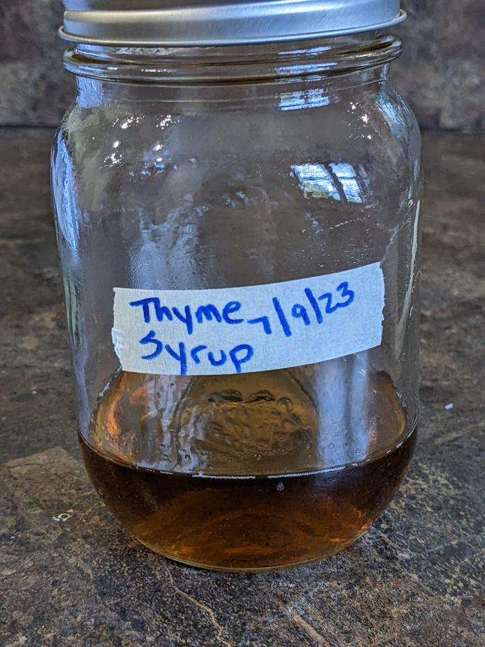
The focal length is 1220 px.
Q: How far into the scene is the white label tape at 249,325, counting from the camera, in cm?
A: Measured from the camera, the white label tape at 249,325 is 25.9 cm away.
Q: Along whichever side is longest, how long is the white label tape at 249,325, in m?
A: Taking its longest dimension, the white label tape at 249,325 measures about 0.057 m.
